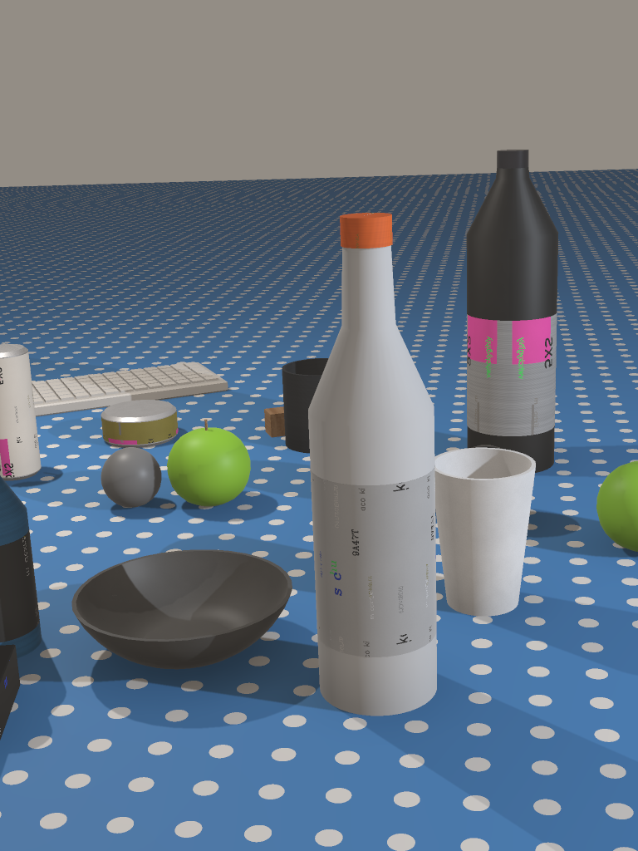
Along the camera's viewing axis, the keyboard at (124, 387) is 1.476 m out.
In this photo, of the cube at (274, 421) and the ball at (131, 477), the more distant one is the cube.
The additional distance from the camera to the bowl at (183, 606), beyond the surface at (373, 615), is 0.163 m.
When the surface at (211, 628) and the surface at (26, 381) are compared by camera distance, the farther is the surface at (26, 381).
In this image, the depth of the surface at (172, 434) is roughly 1.292 m.
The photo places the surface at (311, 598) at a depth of 0.875 m.
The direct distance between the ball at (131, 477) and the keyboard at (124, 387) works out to 0.437 m.
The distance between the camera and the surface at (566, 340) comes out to 1.728 m.
